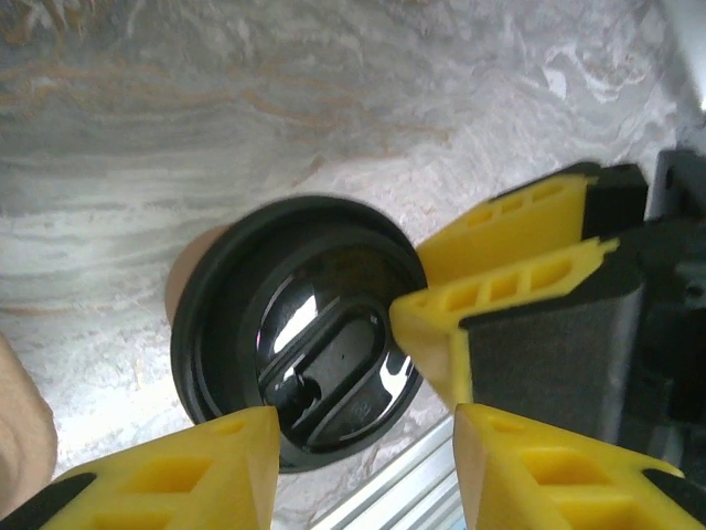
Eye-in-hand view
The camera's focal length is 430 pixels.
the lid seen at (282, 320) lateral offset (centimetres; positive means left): 2.2
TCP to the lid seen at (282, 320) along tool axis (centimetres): 2.8
